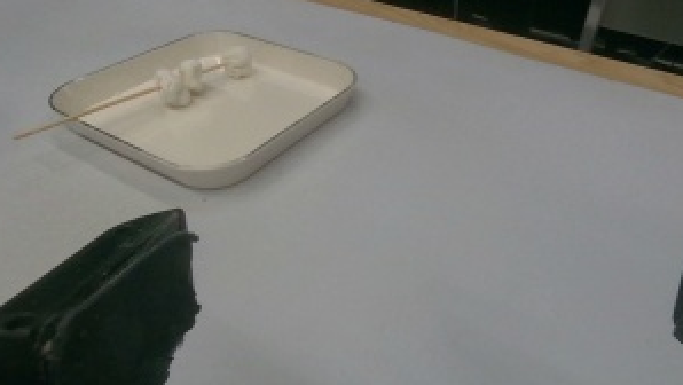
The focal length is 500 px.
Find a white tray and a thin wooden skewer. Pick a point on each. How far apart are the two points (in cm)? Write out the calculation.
White tray: at (205, 143), depth ≈ 29.6 cm
Thin wooden skewer: at (111, 104), depth ≈ 32.1 cm
Difference in the image plane ≈ 7.6 cm
Depth difference = 32.1 − 29.6 = 2.5 cm
Straight-line distance = √(difference in the image plane² + depth difference²) = √(7.6² + 2.5²) = 8.0 cm
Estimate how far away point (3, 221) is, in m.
0.24
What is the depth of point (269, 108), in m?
0.33
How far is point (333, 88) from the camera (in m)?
0.35
